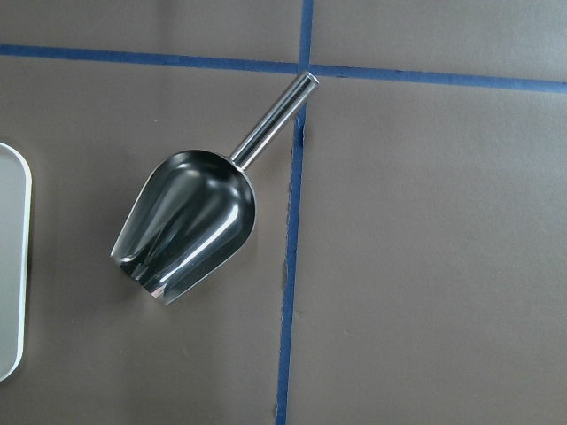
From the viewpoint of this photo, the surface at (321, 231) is 0.386 m away.
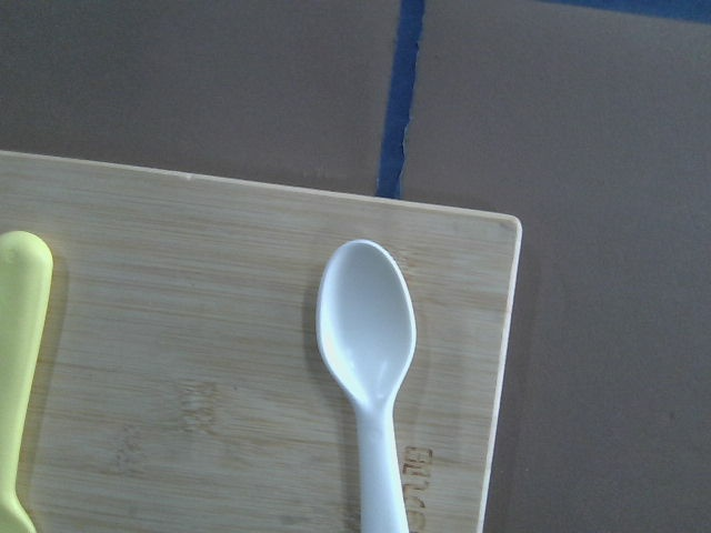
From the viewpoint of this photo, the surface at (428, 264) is 0.182 m away.
